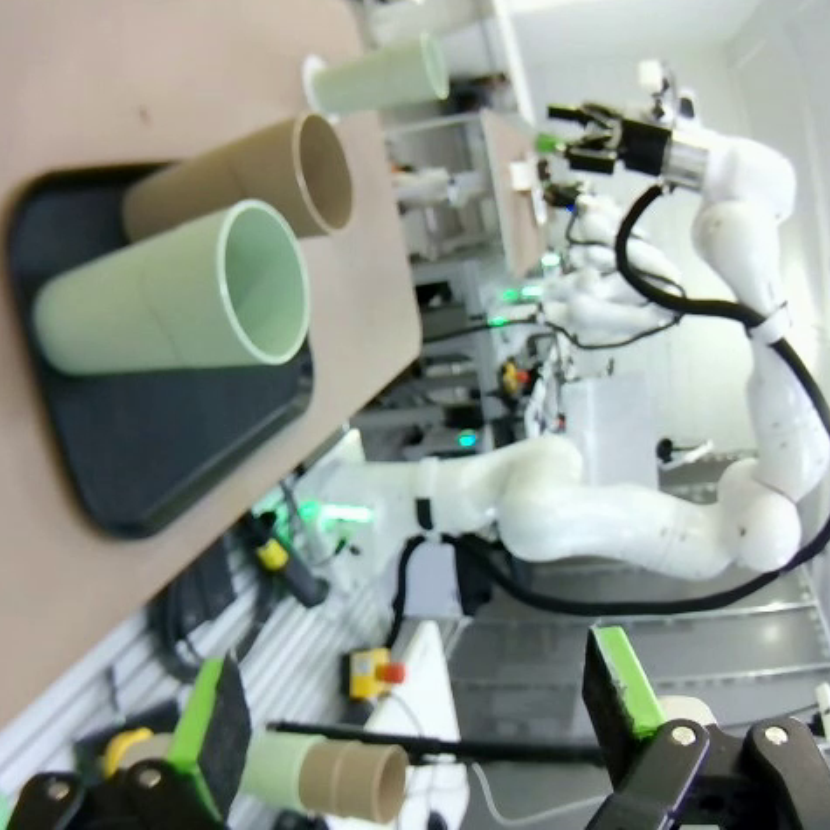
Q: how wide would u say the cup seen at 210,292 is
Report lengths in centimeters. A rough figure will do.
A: About 8 centimeters.
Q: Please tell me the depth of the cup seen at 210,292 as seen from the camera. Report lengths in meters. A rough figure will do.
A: About 0.29 meters.
